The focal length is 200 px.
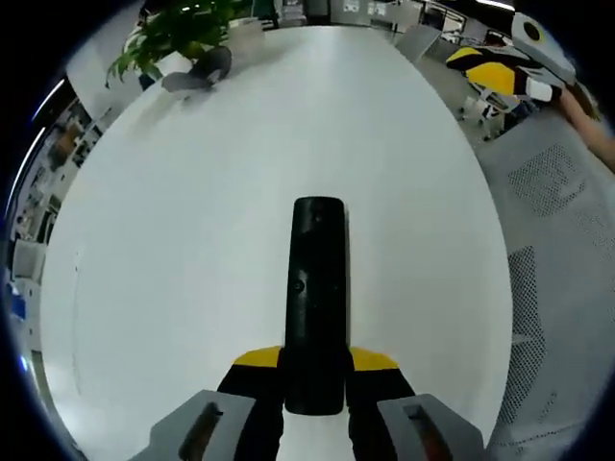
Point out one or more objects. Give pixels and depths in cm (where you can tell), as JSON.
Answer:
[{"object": "long black remote control", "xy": [317, 298], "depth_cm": 11.8}, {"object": "white table", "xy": [192, 239], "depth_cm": 16.4}, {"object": "grey mesh chair", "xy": [557, 250]}]

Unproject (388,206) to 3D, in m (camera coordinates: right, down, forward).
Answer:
(0.062, -0.034, 0.168)

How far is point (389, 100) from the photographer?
0.235 meters

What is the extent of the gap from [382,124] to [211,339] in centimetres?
29.1

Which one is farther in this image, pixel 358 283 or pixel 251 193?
pixel 251 193

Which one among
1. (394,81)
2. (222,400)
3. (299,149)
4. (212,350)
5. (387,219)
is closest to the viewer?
(222,400)

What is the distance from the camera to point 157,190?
7.50 inches

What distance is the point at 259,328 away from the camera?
0.137 meters

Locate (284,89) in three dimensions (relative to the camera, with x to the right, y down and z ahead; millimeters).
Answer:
(-53, -251, 252)

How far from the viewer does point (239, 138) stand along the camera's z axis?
0.209 m

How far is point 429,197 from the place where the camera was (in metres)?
0.171

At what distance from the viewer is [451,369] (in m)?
0.117

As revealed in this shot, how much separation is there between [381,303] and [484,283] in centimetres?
10.9

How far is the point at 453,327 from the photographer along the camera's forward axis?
0.424 feet

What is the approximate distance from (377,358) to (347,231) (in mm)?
100

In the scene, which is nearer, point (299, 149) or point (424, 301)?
point (424, 301)

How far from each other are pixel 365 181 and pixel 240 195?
0.118 metres

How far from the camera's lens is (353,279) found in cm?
14.8
